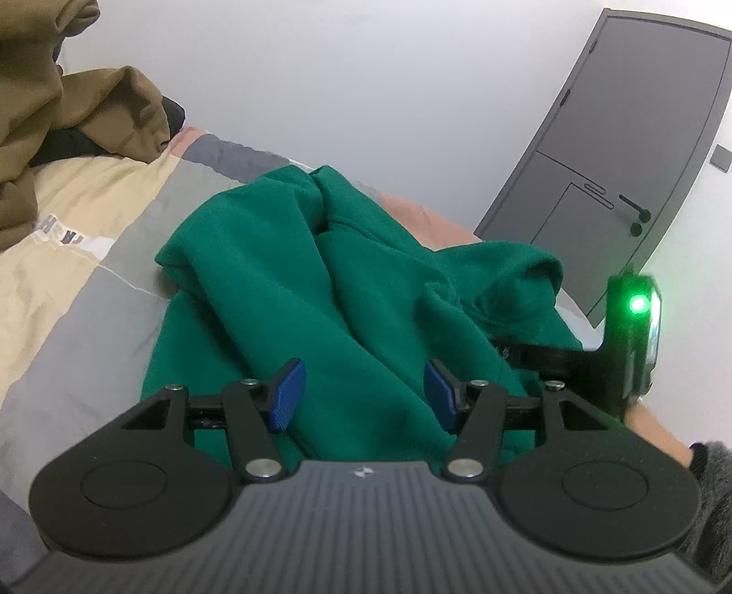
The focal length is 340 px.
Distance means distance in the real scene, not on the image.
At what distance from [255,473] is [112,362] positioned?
0.585 ft

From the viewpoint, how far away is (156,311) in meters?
0.225

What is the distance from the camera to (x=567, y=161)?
1363 millimetres

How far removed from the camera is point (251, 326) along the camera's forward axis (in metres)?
0.196

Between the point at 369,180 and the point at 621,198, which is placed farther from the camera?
the point at 369,180

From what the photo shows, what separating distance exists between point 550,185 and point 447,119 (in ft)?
1.971

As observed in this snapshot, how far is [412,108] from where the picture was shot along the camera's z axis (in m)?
1.399

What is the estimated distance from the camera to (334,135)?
4.654ft

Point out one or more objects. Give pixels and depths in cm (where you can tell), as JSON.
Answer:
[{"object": "dark grey door", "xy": [627, 151], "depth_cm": 104.1}, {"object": "green hoodie", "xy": [292, 283]}]

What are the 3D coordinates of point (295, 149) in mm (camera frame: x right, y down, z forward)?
(-314, -672, 1420)

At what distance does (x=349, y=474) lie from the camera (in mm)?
61

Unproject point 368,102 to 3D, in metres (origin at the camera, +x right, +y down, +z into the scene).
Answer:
(0.011, -0.872, 1.344)

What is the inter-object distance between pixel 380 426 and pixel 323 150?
1.492 meters

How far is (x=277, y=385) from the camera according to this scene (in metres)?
0.114

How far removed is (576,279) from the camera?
4.085 ft

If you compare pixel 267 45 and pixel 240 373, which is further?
pixel 267 45

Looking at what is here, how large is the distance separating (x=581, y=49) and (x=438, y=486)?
2212mm

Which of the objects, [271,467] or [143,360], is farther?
[143,360]
